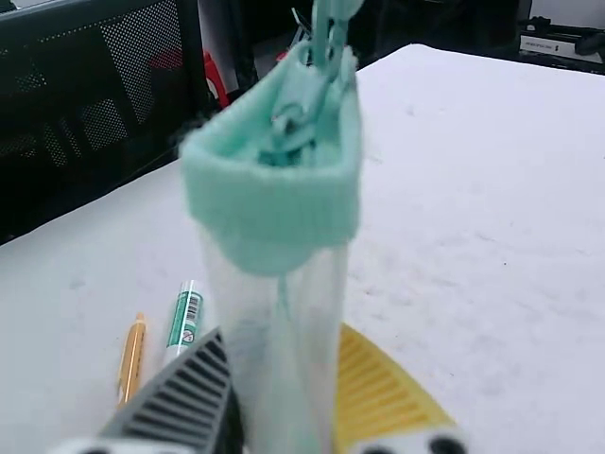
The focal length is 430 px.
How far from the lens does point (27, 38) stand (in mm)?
424

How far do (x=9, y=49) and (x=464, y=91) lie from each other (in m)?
0.501

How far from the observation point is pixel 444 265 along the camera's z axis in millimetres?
324

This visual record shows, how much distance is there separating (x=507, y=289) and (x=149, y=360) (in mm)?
254

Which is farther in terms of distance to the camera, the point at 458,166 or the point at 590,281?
the point at 458,166

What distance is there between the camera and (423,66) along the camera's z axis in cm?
60.0

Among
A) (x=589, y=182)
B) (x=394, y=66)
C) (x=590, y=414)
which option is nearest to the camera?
(x=590, y=414)

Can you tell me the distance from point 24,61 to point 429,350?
476mm

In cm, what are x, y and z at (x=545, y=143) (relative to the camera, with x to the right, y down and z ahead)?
(24.0, -8.2, 42.3)

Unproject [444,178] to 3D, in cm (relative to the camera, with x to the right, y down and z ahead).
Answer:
(13.4, -4.5, 40.4)

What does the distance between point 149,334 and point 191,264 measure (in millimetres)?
70

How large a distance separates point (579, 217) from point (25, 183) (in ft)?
1.966

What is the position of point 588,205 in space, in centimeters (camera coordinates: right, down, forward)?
(23.4, -1.7, 35.0)

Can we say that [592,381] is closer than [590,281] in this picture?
Yes

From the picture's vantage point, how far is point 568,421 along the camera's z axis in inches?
9.05

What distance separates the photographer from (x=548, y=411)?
235mm

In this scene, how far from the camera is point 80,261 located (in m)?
0.385

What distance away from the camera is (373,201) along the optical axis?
15.44 inches

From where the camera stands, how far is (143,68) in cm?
54.4

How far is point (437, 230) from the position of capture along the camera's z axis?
13.92 inches

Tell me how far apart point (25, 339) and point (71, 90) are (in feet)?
1.001

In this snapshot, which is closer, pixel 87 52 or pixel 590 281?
pixel 590 281

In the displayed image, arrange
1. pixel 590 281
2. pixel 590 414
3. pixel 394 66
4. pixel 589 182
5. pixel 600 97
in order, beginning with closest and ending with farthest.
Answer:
pixel 590 414
pixel 590 281
pixel 589 182
pixel 600 97
pixel 394 66
